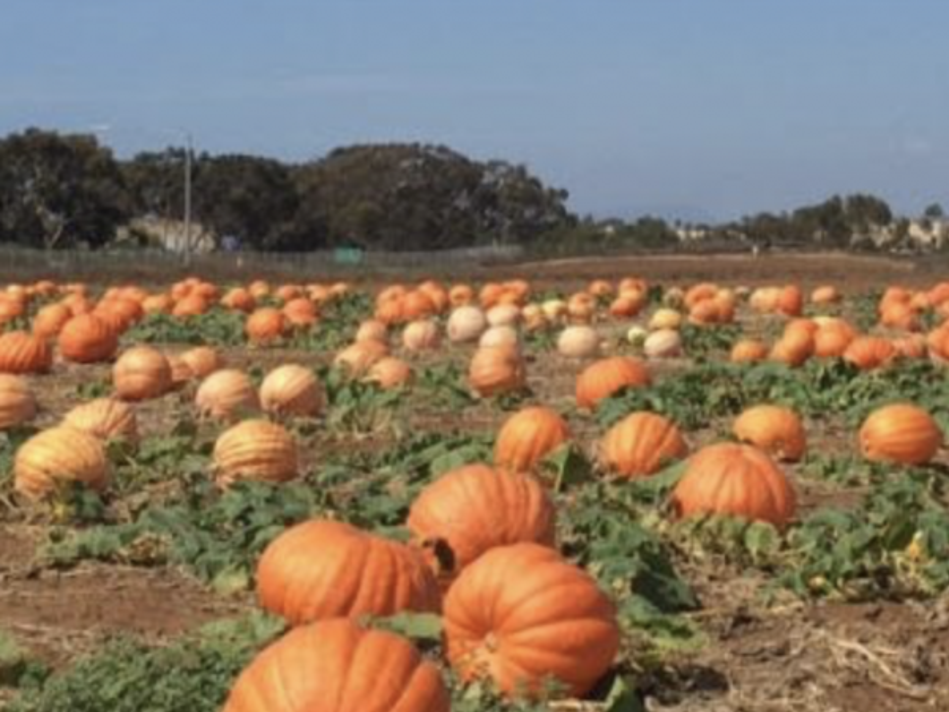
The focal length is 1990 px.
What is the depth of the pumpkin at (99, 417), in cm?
971.9
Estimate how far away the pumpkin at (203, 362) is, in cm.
1412.5
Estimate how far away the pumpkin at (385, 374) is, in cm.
1341.4
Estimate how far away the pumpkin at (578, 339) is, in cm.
1700.0
